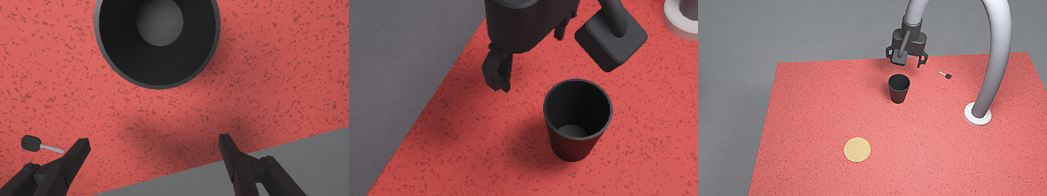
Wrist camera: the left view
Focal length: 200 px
1. How far back is the key at (36, 145) relative to point (184, 77), as seen by the camera?
120mm
2. What is the true 3D distance from the key at (36, 145) to the cup at (157, 37)?
208mm
3. Depth of the cup at (157, 37) from the viewer?
210mm
4. I'm wondering how far point (217, 16) is from point (224, 186).
1335mm
5. What distance is point (41, 18) from the camera at?
200mm
